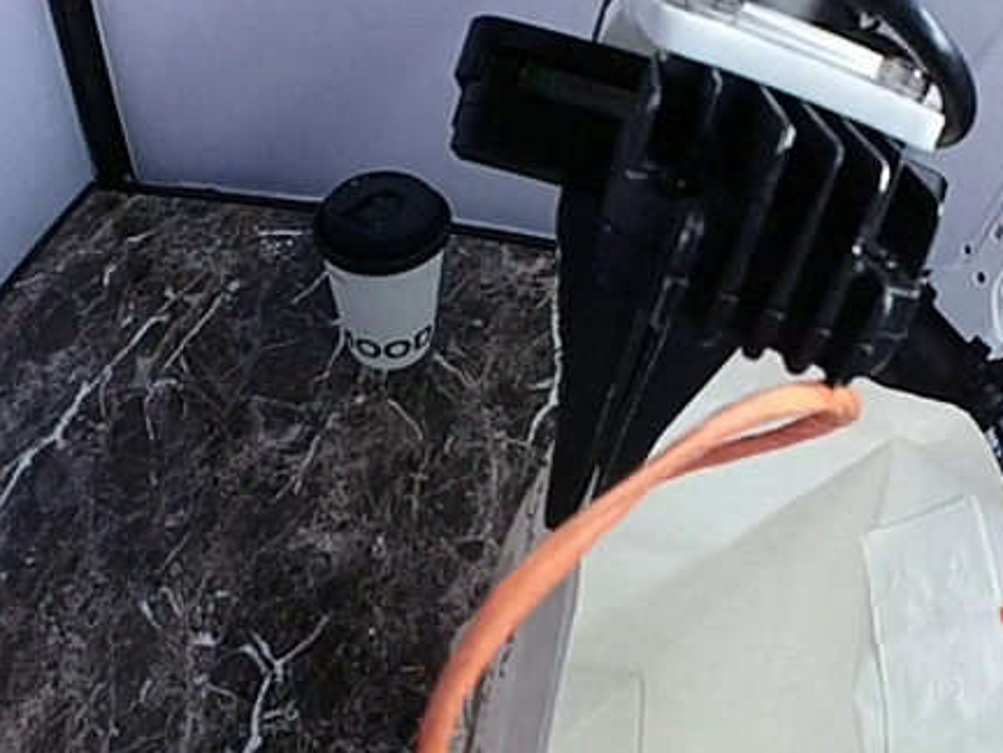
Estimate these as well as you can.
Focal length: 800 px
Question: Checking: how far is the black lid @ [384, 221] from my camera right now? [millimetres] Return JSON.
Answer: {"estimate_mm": 467}

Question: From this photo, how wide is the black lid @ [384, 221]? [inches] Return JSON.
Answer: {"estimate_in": 3.4}

